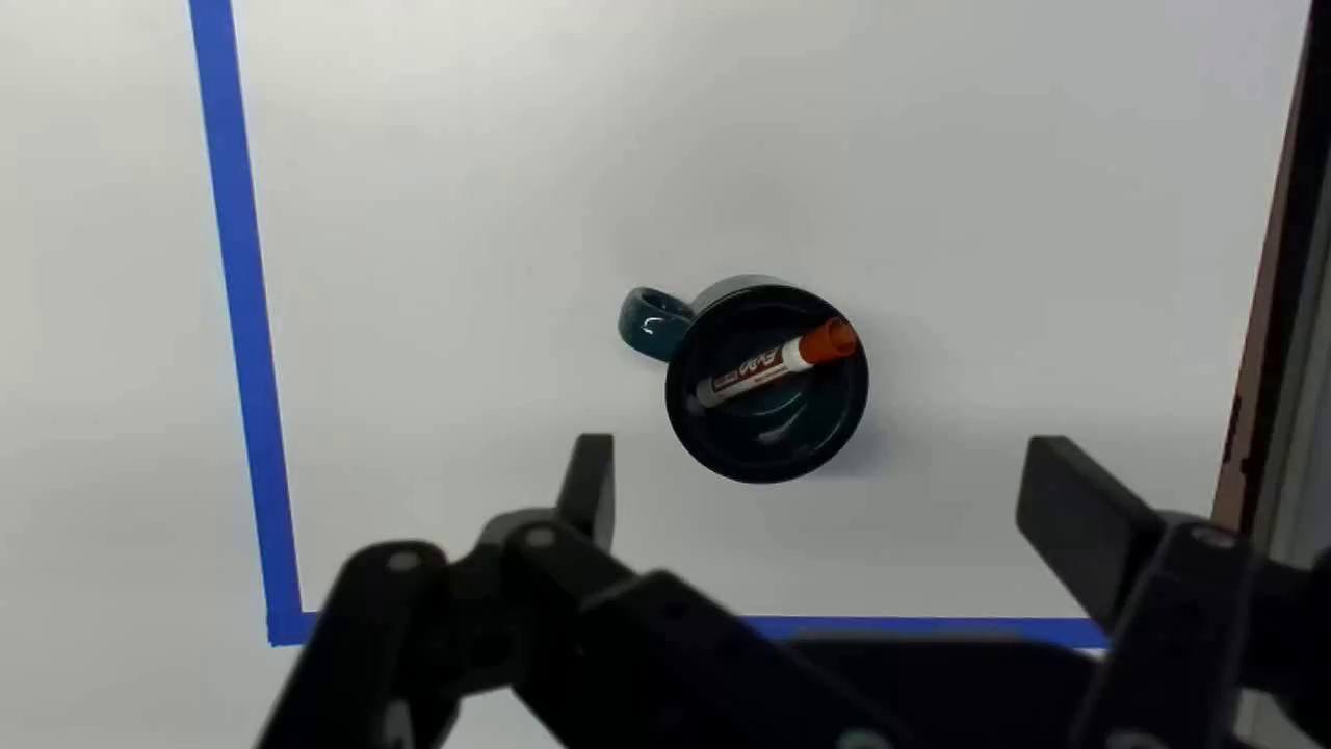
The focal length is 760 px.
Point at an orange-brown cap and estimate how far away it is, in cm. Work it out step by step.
Position in the image: (829, 341)
Endpoints: (799, 348), (854, 334)
Apparent span = sqrt((854 - 799)**2 + (348 - 334)**2) = 57 px
Physical span ~ 2.7 cm
Distance from the camera = focal length * physical span / apparent span = 760 * 2.7 / 57 = 36.0 cm
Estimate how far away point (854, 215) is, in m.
0.454
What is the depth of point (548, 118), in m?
0.441
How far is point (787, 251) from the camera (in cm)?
45.9
